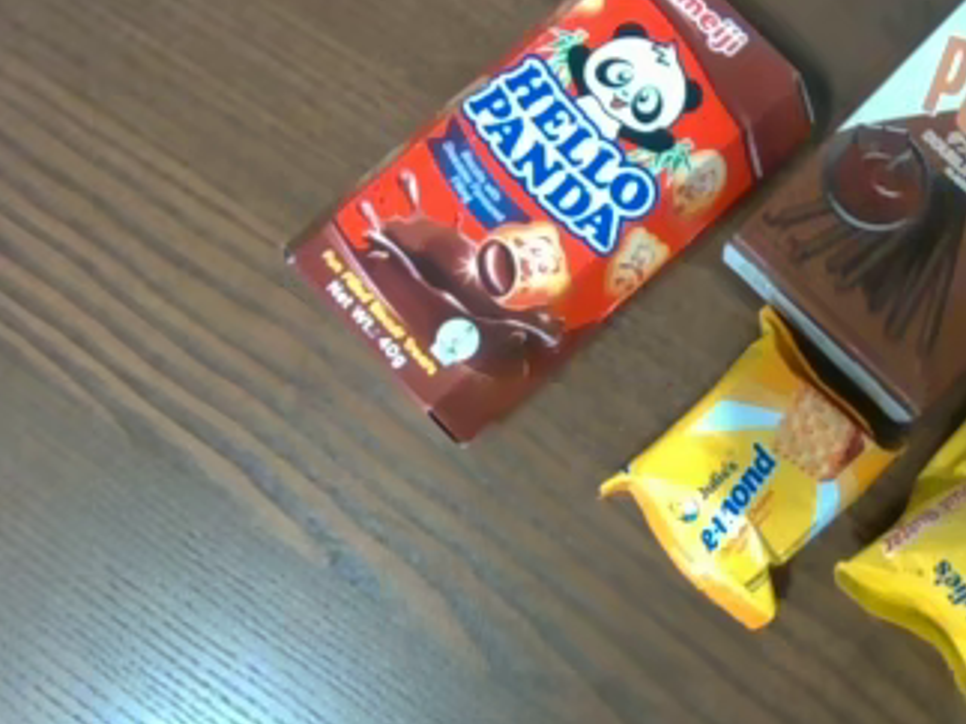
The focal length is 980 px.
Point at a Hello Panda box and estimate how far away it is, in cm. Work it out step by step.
Position in the image: (602, 145)
Endpoints: (374, 351), (741, 17)
Span in pixels = √((741 − 374)² + (351 − 17)²) = 496 px
Real span ≈ 13.9 cm
Depth = focal length × real span ÷ span in pixels = 980 × 13.9 ÷ 496 = 27.5 cm
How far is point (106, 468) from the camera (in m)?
0.300
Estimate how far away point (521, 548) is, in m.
0.301
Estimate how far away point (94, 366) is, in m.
0.302
